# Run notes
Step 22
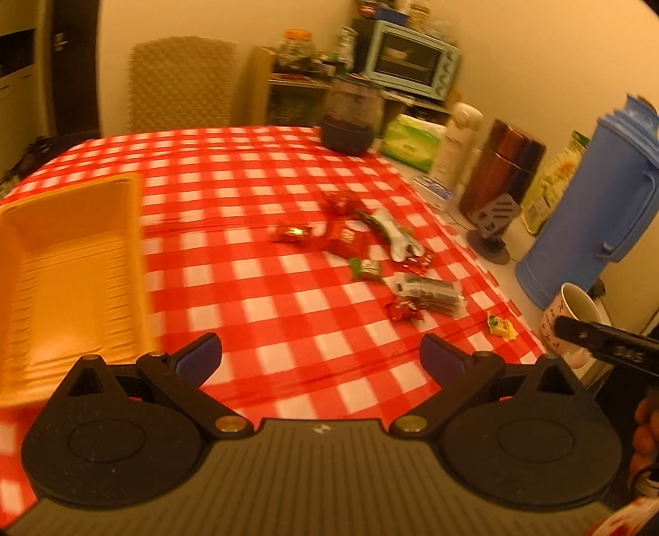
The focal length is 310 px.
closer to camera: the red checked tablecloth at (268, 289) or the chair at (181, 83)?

the red checked tablecloth

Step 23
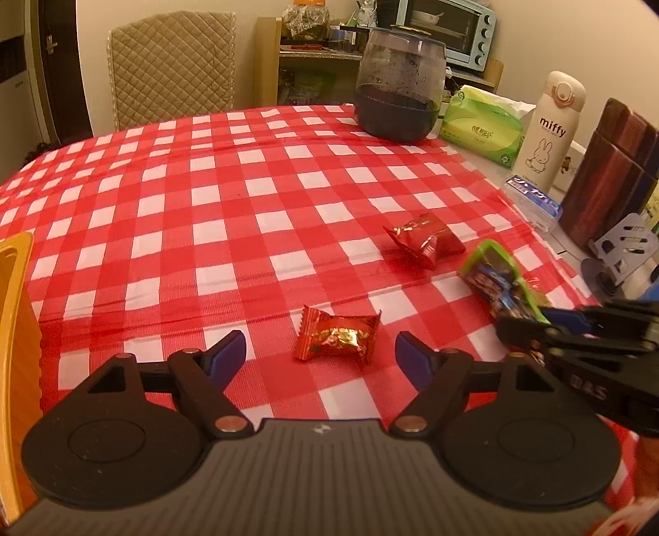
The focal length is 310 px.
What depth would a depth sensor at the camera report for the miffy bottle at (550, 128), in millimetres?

288 millimetres

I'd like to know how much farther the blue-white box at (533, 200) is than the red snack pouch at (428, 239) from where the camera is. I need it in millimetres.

73 millimetres

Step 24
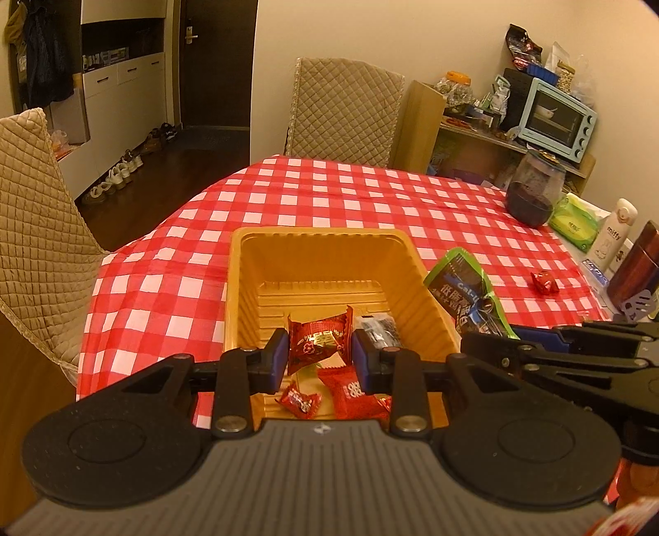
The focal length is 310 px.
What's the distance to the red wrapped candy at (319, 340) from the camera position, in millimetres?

145 millimetres

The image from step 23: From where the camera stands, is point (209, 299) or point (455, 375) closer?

point (455, 375)

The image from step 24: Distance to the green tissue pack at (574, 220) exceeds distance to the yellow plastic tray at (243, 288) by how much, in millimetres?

270 millimetres

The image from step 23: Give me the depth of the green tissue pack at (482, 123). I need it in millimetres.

407 millimetres

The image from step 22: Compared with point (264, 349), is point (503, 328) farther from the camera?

yes

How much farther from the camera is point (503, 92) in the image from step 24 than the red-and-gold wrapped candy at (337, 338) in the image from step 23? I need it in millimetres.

876 millimetres

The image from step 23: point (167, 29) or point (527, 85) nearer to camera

point (167, 29)

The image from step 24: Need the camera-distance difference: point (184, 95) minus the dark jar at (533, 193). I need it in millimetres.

2065 millimetres

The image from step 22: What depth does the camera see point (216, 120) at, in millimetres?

1093 millimetres

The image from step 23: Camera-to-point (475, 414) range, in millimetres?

58 millimetres

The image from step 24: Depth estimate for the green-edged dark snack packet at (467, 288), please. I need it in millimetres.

175 millimetres

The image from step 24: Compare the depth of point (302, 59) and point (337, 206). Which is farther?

point (302, 59)

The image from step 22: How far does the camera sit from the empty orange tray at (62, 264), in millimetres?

266 millimetres

